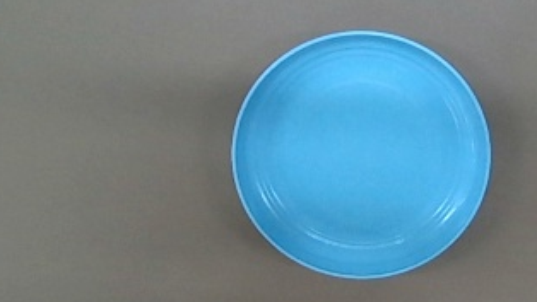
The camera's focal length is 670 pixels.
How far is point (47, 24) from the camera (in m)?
0.504
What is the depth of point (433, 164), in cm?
52.6
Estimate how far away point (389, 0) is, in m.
0.497
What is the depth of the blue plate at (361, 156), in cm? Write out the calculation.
True size ≈ 19.7 cm
Edges: (233, 154), (489, 154)
Size in pixels = 489 - 233 = 256 px
Depth = focal length · true size / size in pixels = 670 · 19.7 / 256 = 51.6 cm
